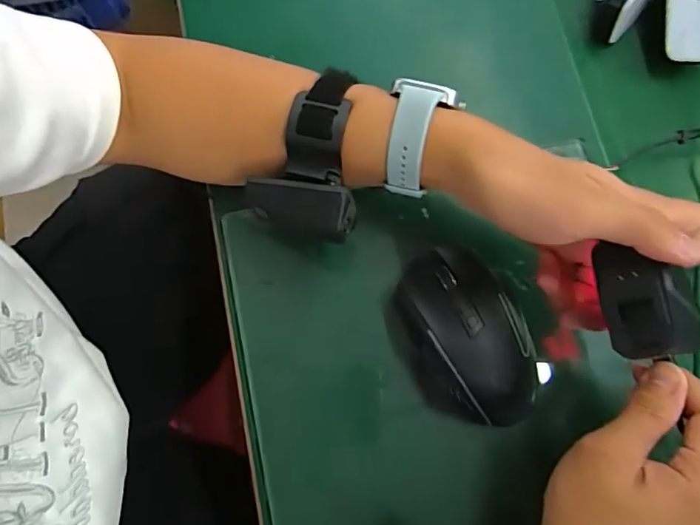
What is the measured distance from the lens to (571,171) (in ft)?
0.83

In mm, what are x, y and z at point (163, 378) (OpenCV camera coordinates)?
(-182, 113, 490)

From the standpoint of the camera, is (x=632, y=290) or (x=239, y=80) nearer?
(x=632, y=290)

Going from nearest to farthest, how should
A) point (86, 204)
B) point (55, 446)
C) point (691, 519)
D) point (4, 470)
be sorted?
point (691, 519)
point (4, 470)
point (55, 446)
point (86, 204)

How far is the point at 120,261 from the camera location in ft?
1.62

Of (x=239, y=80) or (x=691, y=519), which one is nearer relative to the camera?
(x=691, y=519)

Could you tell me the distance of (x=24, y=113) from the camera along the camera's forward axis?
25.4cm

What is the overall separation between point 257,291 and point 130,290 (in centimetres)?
12.3

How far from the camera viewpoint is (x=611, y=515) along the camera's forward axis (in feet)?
0.79

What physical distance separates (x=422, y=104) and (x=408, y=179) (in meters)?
0.04

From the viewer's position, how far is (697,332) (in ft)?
0.85

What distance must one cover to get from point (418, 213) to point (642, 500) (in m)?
0.22

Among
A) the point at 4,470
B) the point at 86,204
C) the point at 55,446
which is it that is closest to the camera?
the point at 4,470

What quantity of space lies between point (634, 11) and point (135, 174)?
45.3cm

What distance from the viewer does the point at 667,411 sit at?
0.828 feet

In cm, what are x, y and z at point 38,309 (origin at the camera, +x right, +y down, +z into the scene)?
(-19.7, 3.0, 32.0)

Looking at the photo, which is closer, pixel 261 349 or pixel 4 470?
pixel 4 470

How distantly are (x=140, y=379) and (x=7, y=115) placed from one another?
0.30 metres

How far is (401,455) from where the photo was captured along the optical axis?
463 mm

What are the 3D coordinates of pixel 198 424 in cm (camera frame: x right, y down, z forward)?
(-17.4, 18.6, 57.9)

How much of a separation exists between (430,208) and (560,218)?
128 mm

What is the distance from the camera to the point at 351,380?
51.5cm

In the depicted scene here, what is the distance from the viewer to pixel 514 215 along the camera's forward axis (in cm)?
26.5
